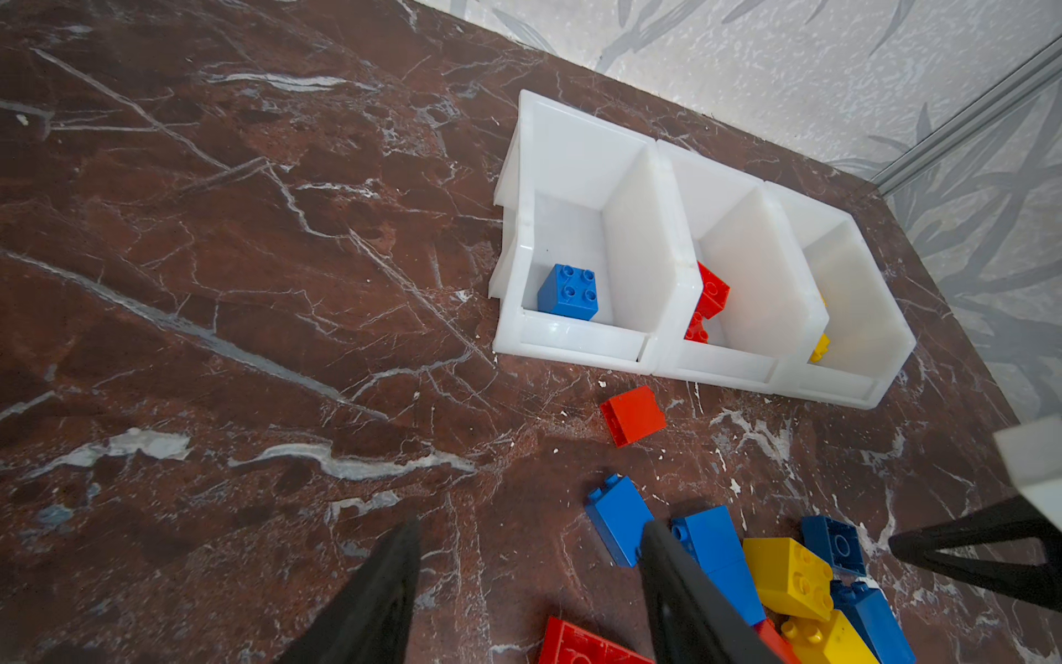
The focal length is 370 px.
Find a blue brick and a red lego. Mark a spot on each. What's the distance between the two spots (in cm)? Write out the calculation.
Blue brick: at (617, 510), depth ≈ 23.4 cm
Red lego: at (632, 413), depth ≈ 26.8 cm
Gap across the image ≈ 5.3 cm
Depth gap = 26.8 - 23.4 = 3.4 cm
Total distance = sqrt(gap across the image^2 + depth gap^2) = sqrt(5.3^2 + 3.4^2) = 6.3 cm
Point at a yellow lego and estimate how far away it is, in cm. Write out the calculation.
Location: (791, 572)
Edges: (753, 579), (832, 579)
Apparent size = 832 - 753 = 79 px
Real size ≈ 4.8 cm
Depth = focal length * real size / apparent size = 370 * 4.8 / 79 = 22.5 cm
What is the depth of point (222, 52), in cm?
30.1
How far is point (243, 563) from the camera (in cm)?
17.6
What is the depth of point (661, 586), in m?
0.080
